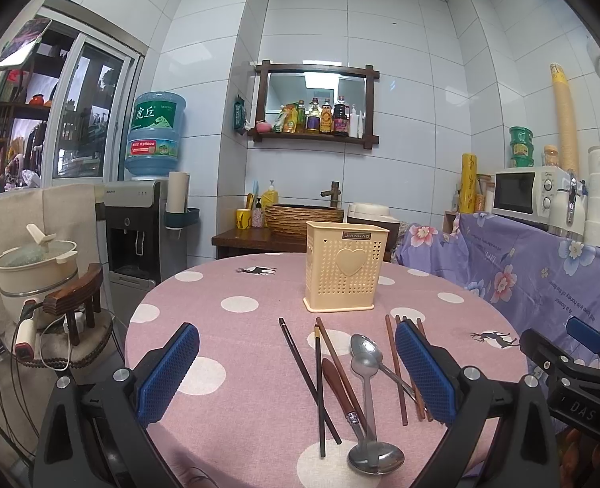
Of the two, the cream perforated utensil holder at (346, 265) and the wooden-handled utensil at (339, 389), the farther is the cream perforated utensil holder.
Of the two, the round pink dotted table at (225, 345) and point (285, 133), the farther is point (285, 133).
Of the two, point (141, 323) and point (231, 452), the farther is point (141, 323).
Of the two, point (95, 163) and point (202, 325), the farther is point (95, 163).
The camera depth at point (361, 197) is fifty-six inches.
